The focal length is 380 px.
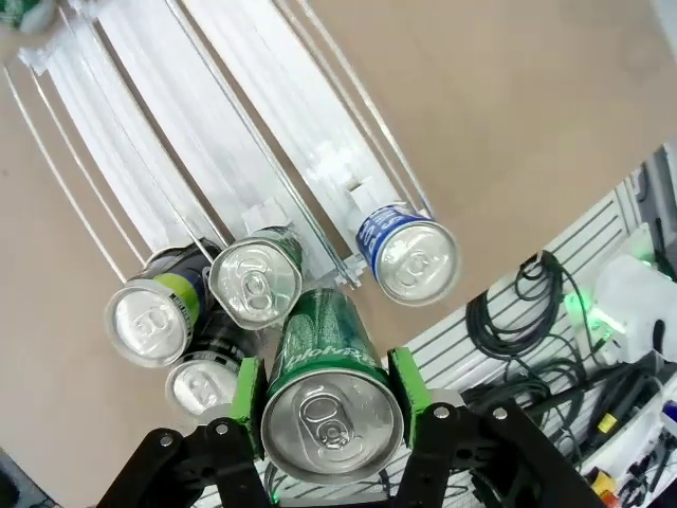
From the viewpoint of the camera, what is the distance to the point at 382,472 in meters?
0.613

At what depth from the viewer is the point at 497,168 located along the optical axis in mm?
352

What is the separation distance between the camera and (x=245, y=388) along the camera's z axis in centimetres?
12.9

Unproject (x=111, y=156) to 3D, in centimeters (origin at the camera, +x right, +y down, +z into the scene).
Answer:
(-20.9, -9.5, 30.3)

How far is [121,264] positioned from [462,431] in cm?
34.5

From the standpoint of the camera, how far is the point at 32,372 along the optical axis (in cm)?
35.2

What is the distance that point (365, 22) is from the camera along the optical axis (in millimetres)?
302

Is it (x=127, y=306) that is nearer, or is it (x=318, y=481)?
(x=318, y=481)

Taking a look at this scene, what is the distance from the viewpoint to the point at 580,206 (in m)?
0.373

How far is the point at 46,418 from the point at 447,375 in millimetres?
603

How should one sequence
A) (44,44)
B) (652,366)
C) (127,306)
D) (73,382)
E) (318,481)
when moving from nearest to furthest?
(318,481)
(127,306)
(44,44)
(73,382)
(652,366)

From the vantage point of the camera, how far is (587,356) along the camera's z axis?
0.554m

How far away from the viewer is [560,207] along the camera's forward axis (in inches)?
14.58

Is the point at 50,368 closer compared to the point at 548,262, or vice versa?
the point at 50,368

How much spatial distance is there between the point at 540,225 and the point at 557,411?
0.454 metres

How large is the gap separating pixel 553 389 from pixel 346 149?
593mm

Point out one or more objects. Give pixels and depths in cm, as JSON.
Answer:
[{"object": "green can", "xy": [329, 382], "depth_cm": 12.2}]

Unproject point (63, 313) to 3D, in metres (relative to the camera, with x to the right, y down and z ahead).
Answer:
(-0.298, 0.059, 0.340)
